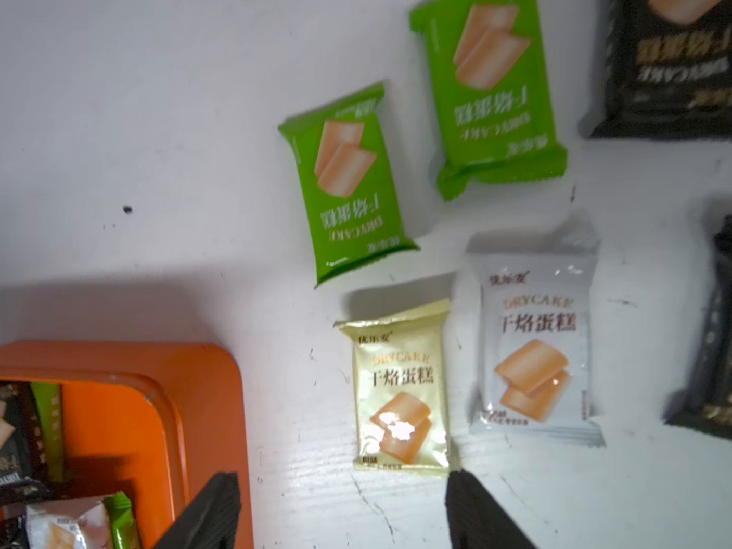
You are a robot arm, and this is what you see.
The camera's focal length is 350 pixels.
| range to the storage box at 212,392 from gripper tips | 0.101 metres |
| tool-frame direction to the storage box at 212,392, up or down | down |
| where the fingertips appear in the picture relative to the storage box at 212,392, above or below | below |
